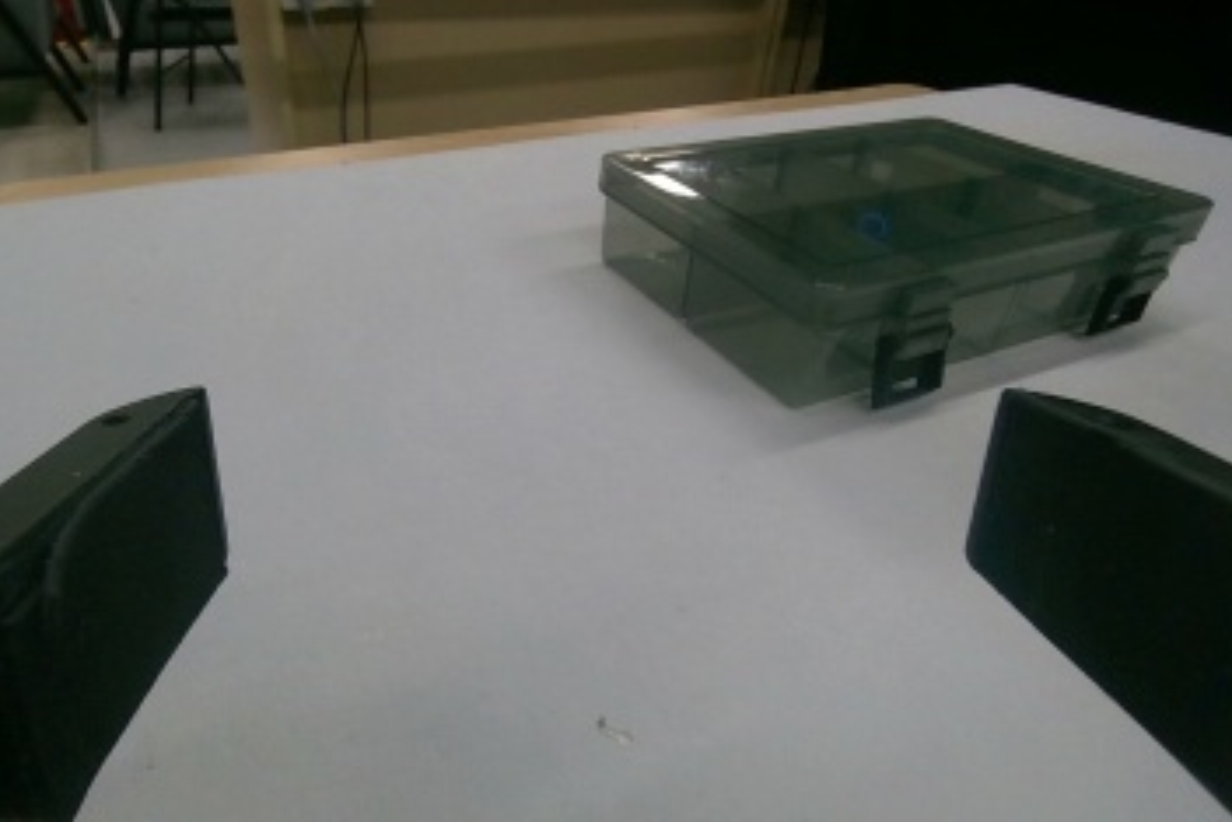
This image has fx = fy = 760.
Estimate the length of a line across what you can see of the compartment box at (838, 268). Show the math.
True size ≈ 21.3 cm
Edge pixels: (639, 290), (1203, 229)
Apparent size = √((1203 − 639)² + (290 − 229)²) = 567 px
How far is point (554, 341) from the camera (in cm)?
28.2
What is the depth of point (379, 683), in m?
0.16
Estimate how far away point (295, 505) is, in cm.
20.6
